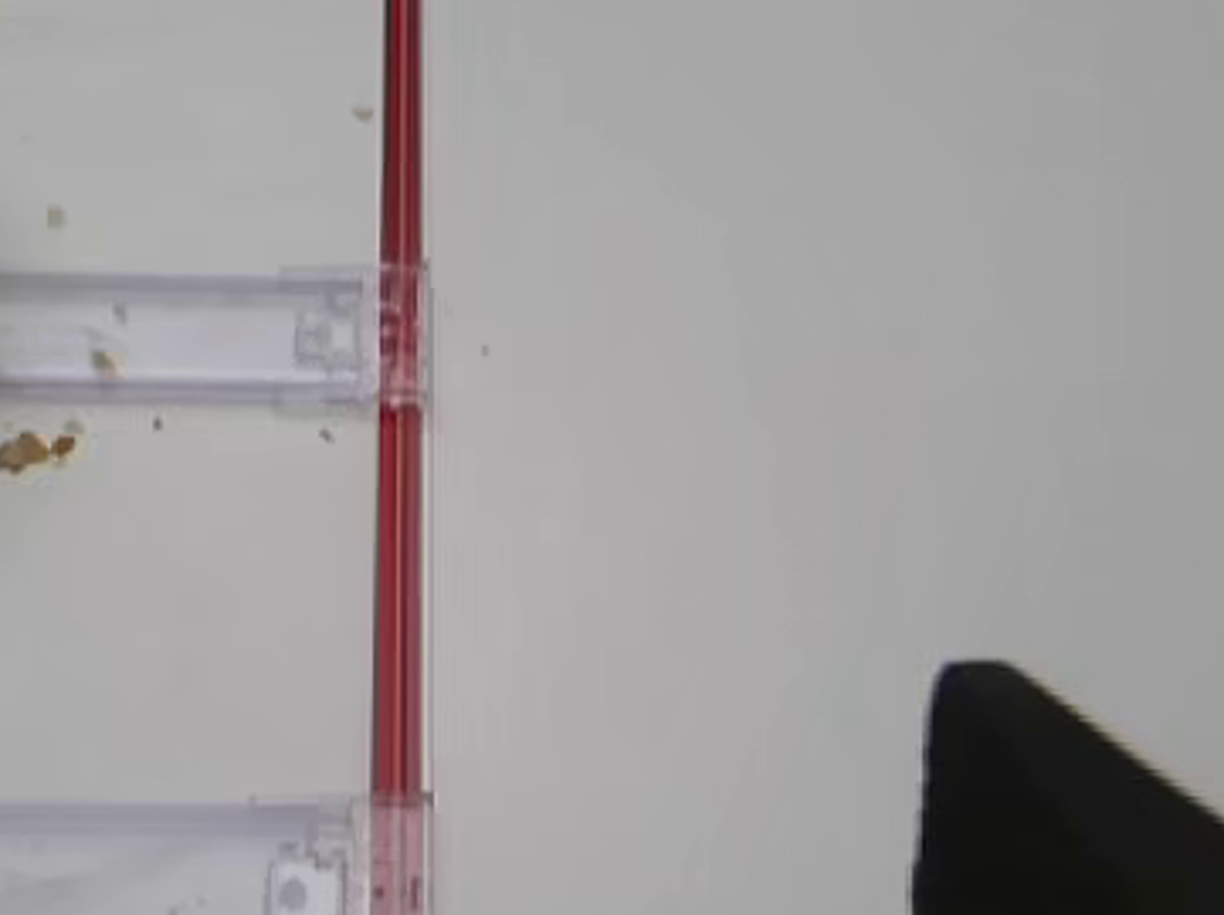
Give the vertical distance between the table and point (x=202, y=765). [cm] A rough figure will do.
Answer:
0 centimeters.
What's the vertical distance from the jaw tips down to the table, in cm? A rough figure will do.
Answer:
21 centimeters.
